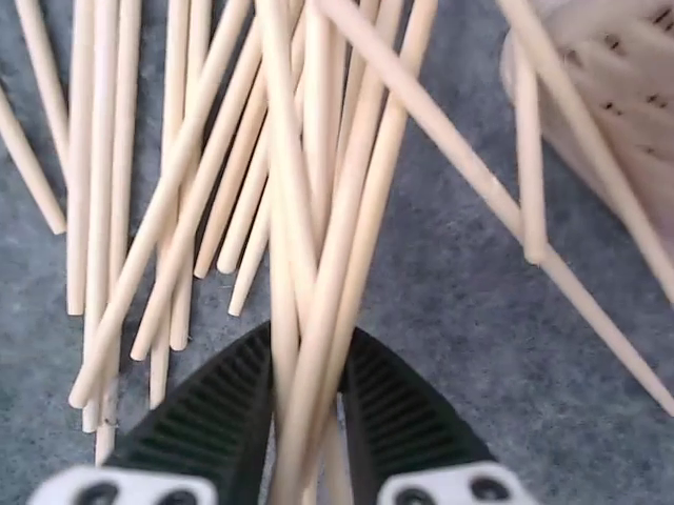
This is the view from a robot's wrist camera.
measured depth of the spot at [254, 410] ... 9.4 centimeters
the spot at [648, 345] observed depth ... 16.9 centimeters
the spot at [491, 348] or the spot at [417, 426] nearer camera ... the spot at [417, 426]
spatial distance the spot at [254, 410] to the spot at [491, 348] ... 9.9 centimeters
